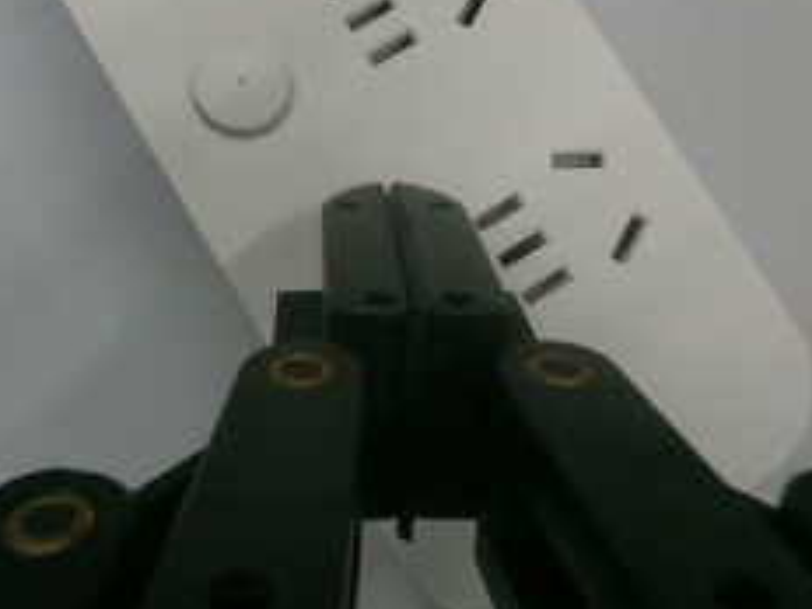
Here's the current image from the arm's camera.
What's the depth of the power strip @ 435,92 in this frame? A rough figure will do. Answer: 4 inches.
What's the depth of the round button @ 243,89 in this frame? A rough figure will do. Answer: 4 inches.
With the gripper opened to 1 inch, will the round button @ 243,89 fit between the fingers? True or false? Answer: True.
